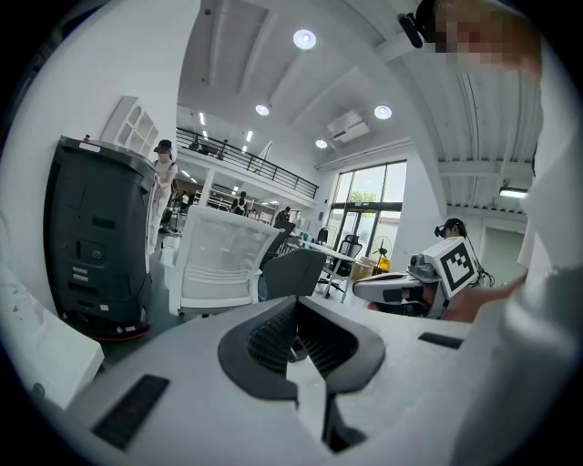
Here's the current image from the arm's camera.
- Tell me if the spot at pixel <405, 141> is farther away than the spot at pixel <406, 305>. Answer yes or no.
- Yes
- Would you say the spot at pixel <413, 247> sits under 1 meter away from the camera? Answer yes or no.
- No
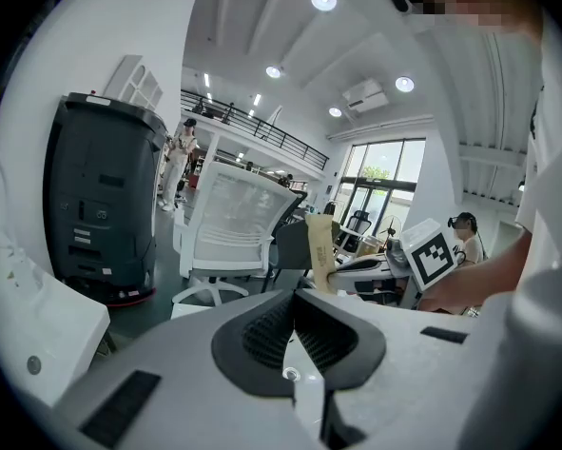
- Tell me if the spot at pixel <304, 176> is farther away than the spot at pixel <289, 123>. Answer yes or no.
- Yes
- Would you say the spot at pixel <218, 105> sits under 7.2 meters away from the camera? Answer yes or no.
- Yes
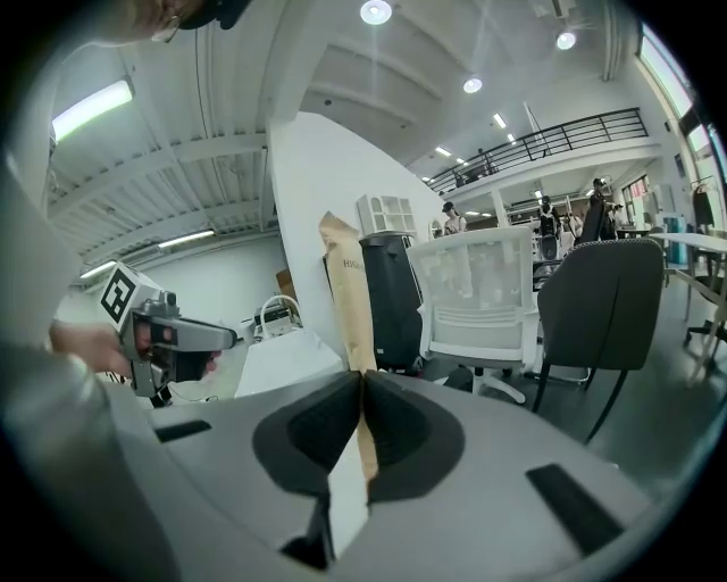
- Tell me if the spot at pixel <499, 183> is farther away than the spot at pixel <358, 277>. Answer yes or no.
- Yes
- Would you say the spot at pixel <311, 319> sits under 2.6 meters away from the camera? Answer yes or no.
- Yes
